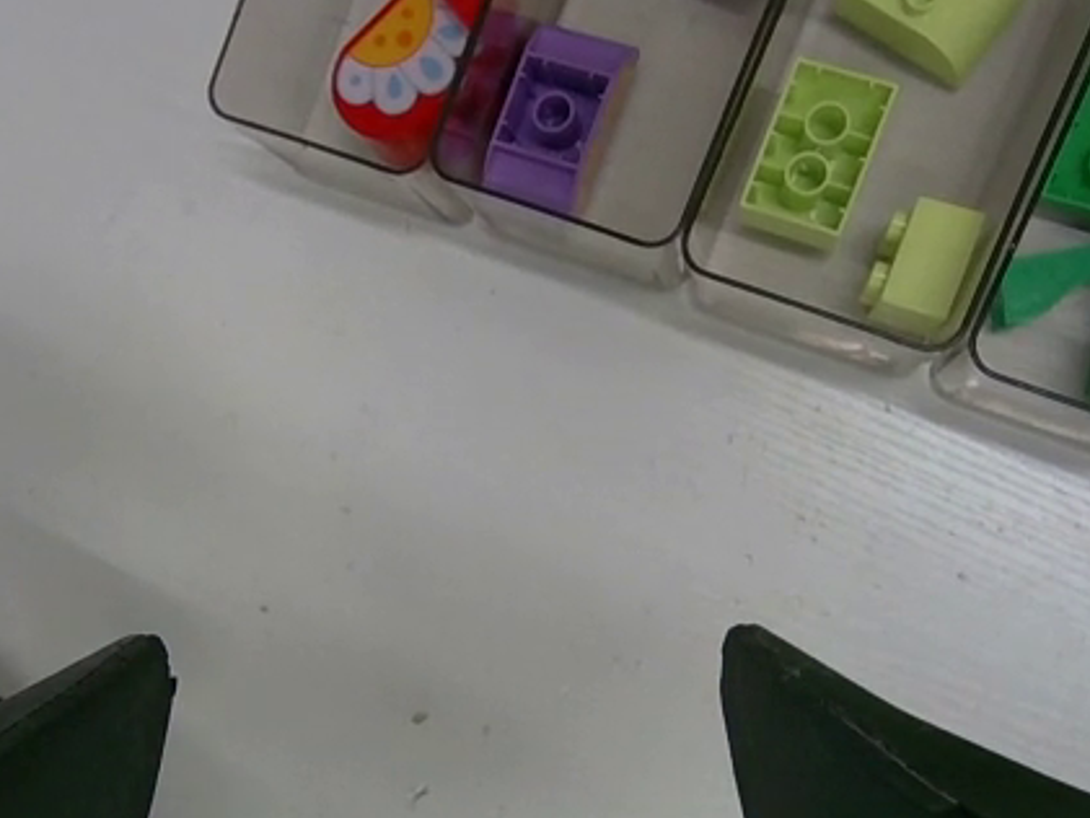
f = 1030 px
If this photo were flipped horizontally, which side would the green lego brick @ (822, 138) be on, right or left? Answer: Left.
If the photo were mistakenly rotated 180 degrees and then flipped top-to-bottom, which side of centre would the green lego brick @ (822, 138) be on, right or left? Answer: Left.
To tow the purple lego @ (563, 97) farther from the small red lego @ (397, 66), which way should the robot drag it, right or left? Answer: Right.
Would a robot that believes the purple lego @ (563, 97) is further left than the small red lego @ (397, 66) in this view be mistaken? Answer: Yes.
